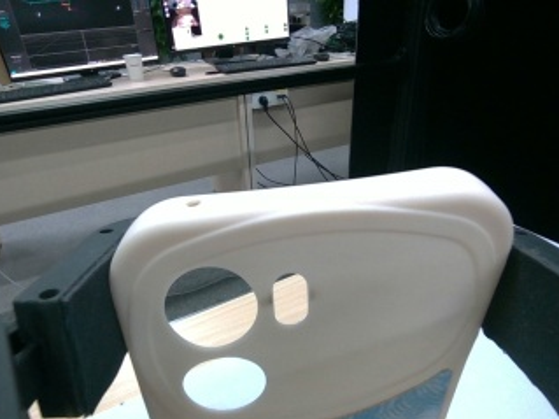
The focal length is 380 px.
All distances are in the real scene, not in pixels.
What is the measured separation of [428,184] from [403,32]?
1420 millimetres

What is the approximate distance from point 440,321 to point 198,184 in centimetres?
232.7

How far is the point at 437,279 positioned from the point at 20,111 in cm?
108.8

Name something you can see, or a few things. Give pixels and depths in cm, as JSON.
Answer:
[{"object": "phone case", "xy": [316, 290], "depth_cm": 7.7}]

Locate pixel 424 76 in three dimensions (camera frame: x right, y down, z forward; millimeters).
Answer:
(504, -462, 1320)

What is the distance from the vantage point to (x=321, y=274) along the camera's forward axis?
76 millimetres

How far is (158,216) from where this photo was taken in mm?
71

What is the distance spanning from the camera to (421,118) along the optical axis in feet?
4.57

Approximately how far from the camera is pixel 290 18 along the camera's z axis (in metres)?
1.95

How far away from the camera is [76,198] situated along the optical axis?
1442mm

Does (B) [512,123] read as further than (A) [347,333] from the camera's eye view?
Yes

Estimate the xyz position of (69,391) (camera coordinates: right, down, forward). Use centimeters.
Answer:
(-3.7, 3.2, 6.5)

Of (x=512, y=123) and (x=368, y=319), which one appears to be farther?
(x=512, y=123)

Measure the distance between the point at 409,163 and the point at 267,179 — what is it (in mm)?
1004

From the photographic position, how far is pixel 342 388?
88 mm

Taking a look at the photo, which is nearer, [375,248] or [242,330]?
[375,248]

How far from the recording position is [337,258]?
75mm

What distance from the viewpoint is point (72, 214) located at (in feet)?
6.83
